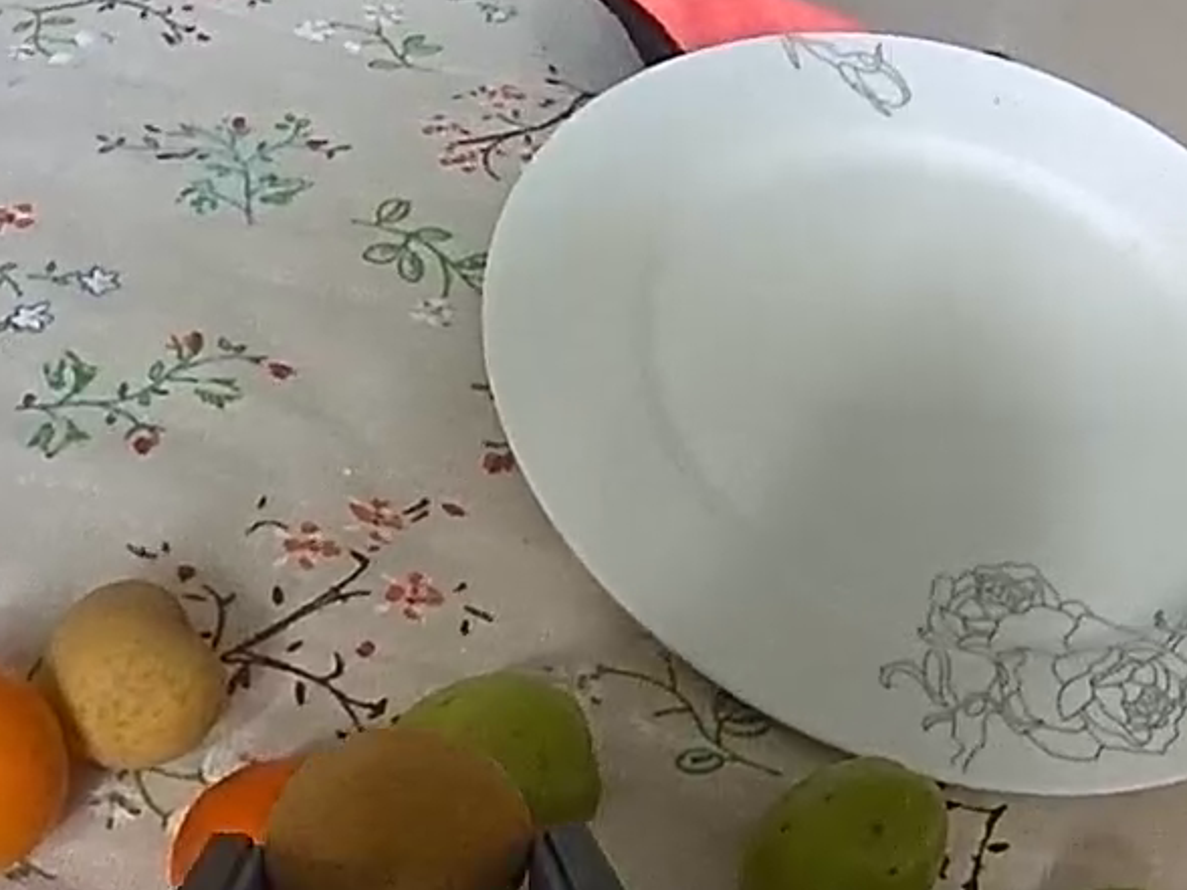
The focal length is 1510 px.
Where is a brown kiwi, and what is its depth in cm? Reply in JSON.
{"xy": [392, 836], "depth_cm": 14.1}
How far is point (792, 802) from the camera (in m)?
0.223
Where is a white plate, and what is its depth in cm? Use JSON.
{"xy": [919, 390], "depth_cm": 30.7}
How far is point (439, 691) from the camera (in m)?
0.251
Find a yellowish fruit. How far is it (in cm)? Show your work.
Location: (134, 681)
Edges: (87, 596), (176, 757)
Apparent span = sqrt((176 - 87)^2 + (757 - 596)^2) = 184 px
Real span: about 2.8 cm
Depth = focal length * real span / apparent span = 1510 * 2.8 / 184 = 23.0 cm
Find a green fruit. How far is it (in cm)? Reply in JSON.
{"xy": [852, 844], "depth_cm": 21.5}
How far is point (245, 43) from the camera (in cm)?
38.9
